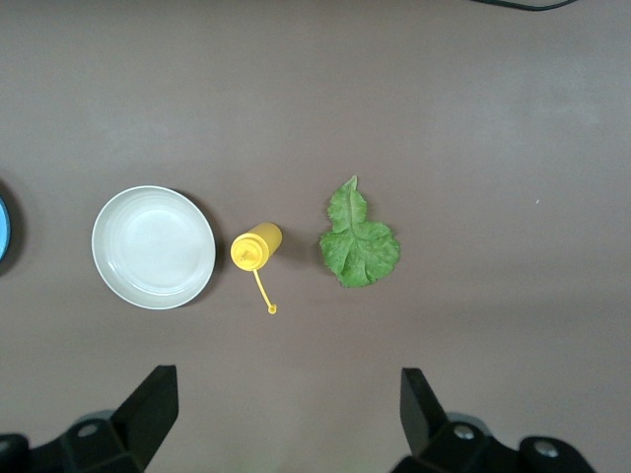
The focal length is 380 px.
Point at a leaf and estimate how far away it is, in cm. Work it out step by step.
Position in the image: (360, 246)
Edge pixels: (330, 204), (378, 278)
Size in the image = sqrt((378 - 330)**2 + (278 - 204)**2) = 88 px
Real size ~ 13.9 cm
Distance from the camera = focal length * real size / size in the image = 380 * 13.9 / 88 = 60.0 cm
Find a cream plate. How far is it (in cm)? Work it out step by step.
Position in the image: (152, 236)
Edge pixels: (92, 247), (214, 247)
Size in the image = 214 - 92 = 122 px
Real size ~ 19.5 cm
Distance from the camera = focal length * real size / size in the image = 380 * 19.5 / 122 = 60.7 cm
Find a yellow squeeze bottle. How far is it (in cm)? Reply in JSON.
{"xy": [252, 248], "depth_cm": 45.5}
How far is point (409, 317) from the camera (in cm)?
62.0
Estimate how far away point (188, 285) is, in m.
0.61
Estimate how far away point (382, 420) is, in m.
0.65
